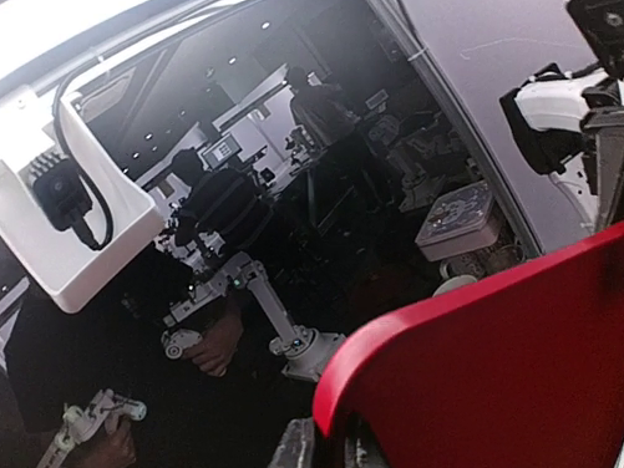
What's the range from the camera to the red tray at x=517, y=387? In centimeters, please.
It's about 11.9 cm away.
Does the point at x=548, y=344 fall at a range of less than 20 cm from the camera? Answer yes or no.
yes
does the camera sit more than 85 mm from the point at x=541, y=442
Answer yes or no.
yes
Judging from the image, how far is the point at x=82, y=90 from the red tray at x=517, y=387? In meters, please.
Best guess: 0.358 m.
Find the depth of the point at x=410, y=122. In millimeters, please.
That's 853 mm.
